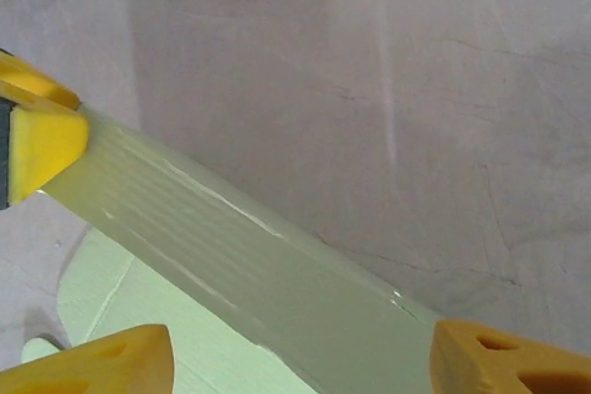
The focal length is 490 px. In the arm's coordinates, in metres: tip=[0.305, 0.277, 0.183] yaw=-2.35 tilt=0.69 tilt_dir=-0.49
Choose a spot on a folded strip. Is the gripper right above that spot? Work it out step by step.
Folded strip: pixel (273, 282)
Going straight down, the gripper lands at: (346, 314)
Offset right in the picture ≈ -0.024 m
Offset up in the picture ≈ 0.010 m
Picture right, in the arm's axes = (cos(yaw), sin(yaw)) = (cos(-2.35), sin(-2.35)) = (-0.703, -0.711)
Picture up, in the arm's axes = (-sin(yaw), cos(yaw)) = (0.711, -0.703)
Move = offset right × picture right + offset up × picture up = -0.024 × (-0.703, -0.711) + 0.010 × (0.711, -0.703) = (0.024, 0.010) m
Target = tip + move = (0.305, 0.277) + (0.024, 0.010) = (0.329, 0.287) m
Length of the move = √(0.024² + 0.010²) = 0.026 m
Lined up (within 0.02 m)? 0.026 ≥ 0.02, so no
